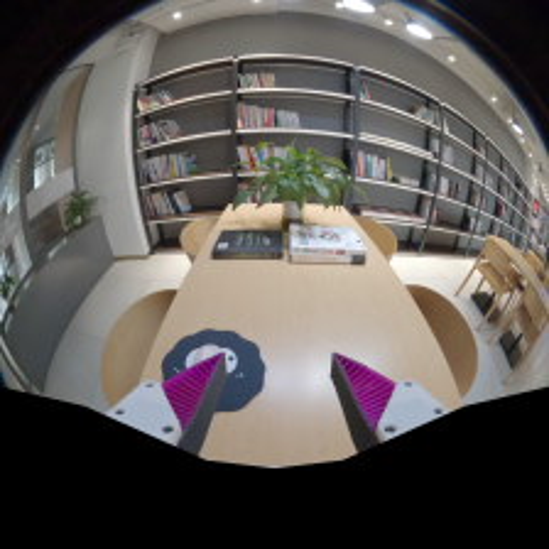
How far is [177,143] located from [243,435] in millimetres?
2516

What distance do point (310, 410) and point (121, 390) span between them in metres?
0.459

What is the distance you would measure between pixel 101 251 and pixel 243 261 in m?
2.332

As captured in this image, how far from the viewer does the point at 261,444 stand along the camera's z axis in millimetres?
266

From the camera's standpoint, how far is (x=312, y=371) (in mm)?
389

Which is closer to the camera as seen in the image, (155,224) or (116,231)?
(116,231)

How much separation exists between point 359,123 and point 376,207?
41.35 inches

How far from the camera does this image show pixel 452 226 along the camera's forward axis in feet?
7.169

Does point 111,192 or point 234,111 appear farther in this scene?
point 111,192

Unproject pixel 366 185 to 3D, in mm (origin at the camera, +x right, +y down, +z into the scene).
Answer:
(1041, -1011, 2138)

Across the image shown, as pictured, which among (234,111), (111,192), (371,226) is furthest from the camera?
(111,192)

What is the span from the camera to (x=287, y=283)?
0.620m

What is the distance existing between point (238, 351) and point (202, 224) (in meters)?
0.873

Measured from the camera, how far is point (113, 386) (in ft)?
1.168

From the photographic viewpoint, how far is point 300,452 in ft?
0.830

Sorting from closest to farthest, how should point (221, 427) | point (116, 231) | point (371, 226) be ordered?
point (221, 427), point (371, 226), point (116, 231)

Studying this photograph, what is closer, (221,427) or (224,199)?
(221,427)

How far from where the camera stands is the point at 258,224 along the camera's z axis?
38.64 inches

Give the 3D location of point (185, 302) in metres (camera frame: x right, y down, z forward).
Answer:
(-0.245, 0.079, 0.548)

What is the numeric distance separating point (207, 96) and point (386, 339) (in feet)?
7.210

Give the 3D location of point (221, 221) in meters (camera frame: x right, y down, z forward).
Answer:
(-0.261, -0.256, 1.015)

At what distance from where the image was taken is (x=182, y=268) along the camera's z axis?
210.6 cm

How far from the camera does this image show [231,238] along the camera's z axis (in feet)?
2.601
